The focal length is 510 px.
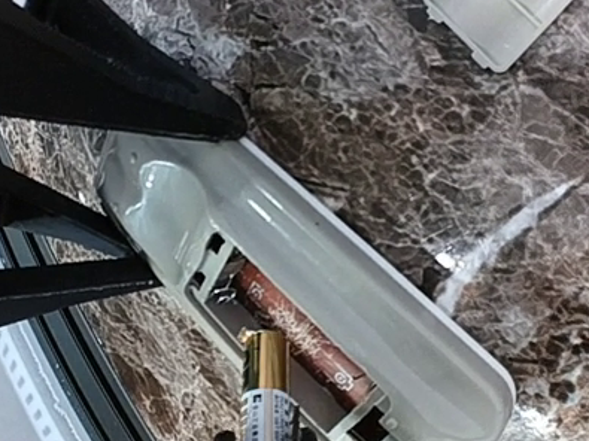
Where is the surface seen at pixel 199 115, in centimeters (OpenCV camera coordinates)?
(-2.1, -2.4, 11.1)

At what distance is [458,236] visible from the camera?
10.7 cm

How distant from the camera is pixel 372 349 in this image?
103 mm

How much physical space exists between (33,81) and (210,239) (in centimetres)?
5.6

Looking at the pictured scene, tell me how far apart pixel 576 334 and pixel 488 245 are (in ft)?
0.091

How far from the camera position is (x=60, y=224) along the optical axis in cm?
14.9

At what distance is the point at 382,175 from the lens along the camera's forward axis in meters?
0.115

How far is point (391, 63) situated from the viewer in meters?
0.108

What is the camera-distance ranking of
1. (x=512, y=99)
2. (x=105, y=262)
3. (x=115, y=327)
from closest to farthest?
(x=512, y=99) < (x=105, y=262) < (x=115, y=327)

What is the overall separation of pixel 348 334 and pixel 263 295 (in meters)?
0.030

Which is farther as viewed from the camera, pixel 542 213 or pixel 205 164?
pixel 205 164

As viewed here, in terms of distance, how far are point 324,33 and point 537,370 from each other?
0.092 meters

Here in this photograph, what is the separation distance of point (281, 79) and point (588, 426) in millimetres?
112

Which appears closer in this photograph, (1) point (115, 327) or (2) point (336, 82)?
(2) point (336, 82)

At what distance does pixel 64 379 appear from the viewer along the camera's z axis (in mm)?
231

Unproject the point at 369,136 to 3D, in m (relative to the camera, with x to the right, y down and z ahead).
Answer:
(0.017, -0.019, 0.115)

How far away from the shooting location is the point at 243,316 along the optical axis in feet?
0.426

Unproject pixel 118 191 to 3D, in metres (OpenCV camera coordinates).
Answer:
(-0.049, -0.008, 0.136)

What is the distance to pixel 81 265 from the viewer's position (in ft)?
0.444

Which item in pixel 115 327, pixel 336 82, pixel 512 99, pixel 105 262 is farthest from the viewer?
pixel 115 327

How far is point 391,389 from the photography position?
10.1 cm
